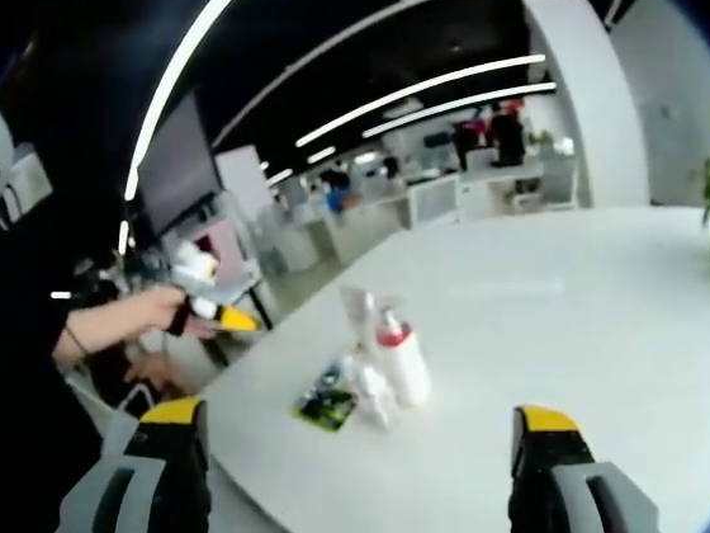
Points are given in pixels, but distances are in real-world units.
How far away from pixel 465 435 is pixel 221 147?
526.0cm

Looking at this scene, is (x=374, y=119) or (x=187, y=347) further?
(x=374, y=119)

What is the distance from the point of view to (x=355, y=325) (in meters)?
0.36

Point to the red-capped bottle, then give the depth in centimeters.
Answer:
[400,353], 30.7 centimeters

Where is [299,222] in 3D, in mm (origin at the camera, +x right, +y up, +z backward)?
(-757, 607, -3630)

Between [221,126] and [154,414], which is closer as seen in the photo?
[154,414]

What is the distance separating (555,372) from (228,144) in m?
5.26

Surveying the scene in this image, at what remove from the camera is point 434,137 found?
15.373 feet

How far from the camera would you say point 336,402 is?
15.52 inches

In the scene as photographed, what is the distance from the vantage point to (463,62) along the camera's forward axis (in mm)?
3393

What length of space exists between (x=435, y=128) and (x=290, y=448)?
5.46 meters

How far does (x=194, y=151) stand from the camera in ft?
2.02

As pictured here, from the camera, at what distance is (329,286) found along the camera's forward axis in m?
0.94

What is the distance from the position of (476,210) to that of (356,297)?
2268 mm

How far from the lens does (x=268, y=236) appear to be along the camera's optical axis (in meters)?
4.04

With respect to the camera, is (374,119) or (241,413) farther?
(374,119)

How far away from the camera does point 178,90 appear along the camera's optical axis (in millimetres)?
2029

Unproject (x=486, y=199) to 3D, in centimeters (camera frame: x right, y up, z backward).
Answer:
(117.7, 61.6, -217.8)

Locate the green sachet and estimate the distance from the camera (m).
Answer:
(326, 404), 0.399 m
